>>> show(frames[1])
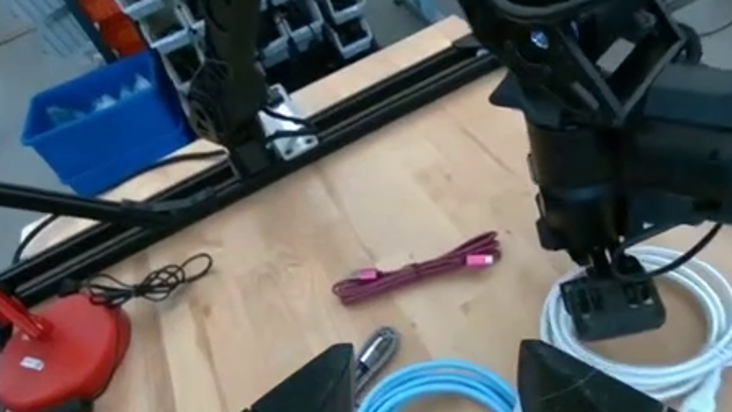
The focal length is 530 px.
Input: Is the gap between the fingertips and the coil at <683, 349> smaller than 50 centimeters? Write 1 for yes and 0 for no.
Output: 1
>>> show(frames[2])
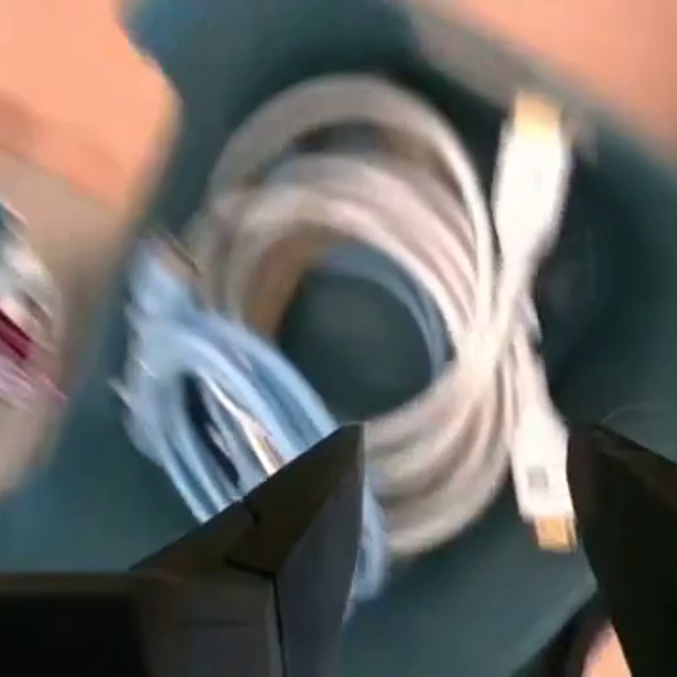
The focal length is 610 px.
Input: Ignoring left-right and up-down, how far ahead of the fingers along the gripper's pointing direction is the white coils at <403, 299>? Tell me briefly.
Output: 15.8 centimeters in the pointing direction.
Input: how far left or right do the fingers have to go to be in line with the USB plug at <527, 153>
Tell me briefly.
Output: For the USB plug at <527, 153>: 2.3 centimeters right.
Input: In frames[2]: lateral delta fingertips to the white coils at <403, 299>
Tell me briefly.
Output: Roughly 1.2 centimeters left for the white coils at <403, 299>.
